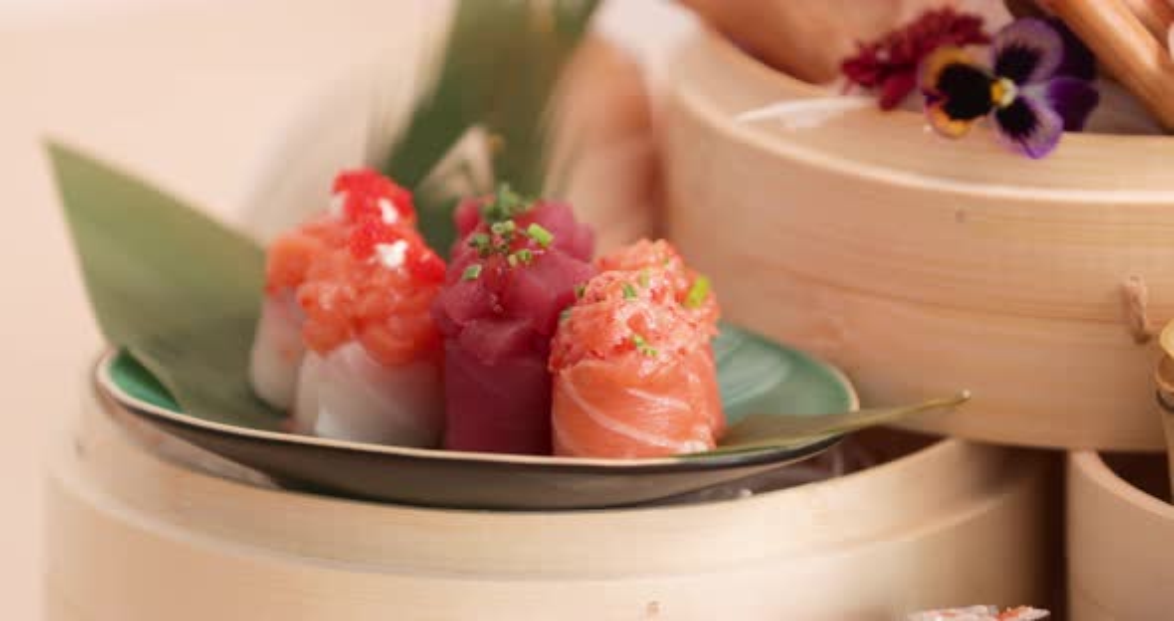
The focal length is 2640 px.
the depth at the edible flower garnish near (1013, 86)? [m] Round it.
0.57 metres

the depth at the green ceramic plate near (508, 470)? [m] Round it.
0.53 metres

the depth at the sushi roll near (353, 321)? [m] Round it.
0.59 metres

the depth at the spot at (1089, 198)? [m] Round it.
0.56 metres

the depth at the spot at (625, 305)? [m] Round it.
0.54 metres

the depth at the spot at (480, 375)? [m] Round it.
0.56 metres

